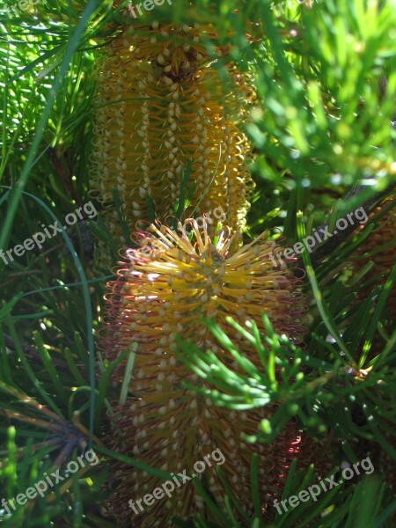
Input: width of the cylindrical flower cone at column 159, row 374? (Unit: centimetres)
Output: 7.7 centimetres
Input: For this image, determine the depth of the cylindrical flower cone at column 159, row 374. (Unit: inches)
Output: That's 15.4 inches.
